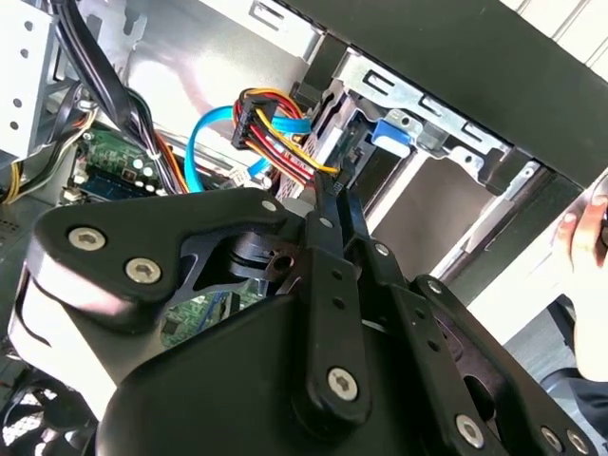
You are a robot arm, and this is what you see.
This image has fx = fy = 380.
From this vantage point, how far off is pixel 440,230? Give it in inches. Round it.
Pixel 440,230 sits about 9 inches away.
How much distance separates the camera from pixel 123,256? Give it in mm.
Maybe 72 millimeters.
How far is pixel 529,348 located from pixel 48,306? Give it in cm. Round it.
About 207 centimeters.
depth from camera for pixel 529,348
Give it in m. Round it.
Roughly 1.73 meters.
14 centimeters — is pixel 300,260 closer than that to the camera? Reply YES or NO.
YES
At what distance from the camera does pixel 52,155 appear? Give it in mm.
308 millimeters.
